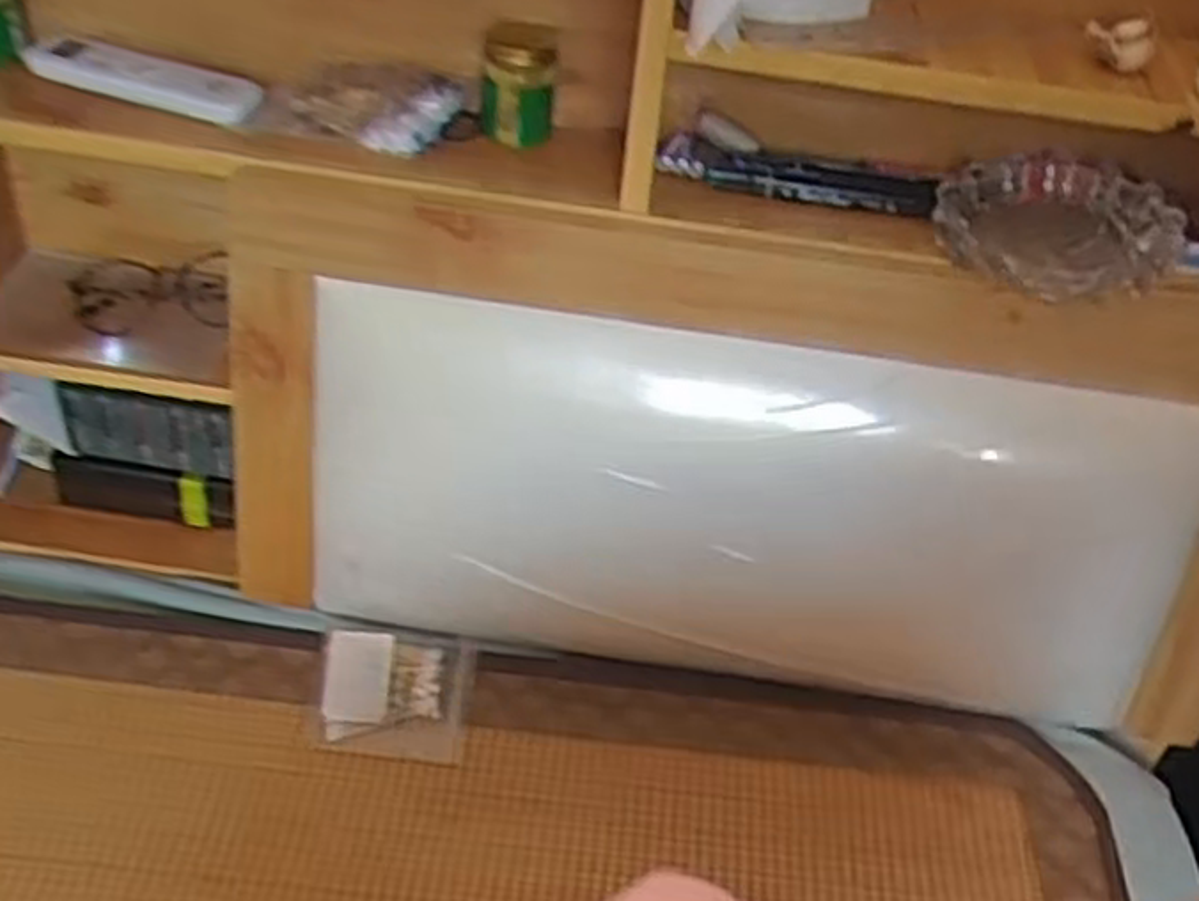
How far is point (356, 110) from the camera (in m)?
0.71
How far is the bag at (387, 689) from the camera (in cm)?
79.4
